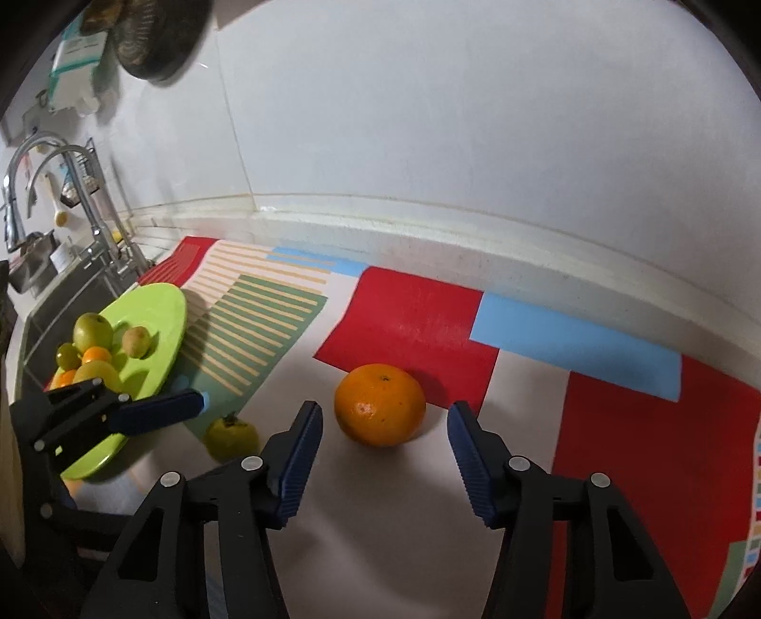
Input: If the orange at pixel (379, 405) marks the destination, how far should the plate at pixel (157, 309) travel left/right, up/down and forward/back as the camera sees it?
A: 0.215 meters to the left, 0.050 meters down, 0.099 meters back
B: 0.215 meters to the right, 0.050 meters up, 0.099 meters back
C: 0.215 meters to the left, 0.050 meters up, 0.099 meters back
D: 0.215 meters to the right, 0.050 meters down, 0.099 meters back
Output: D: 0.215 meters to the right, 0.050 meters down, 0.099 meters back
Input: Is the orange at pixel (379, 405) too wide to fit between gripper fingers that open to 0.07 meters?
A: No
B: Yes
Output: A: No
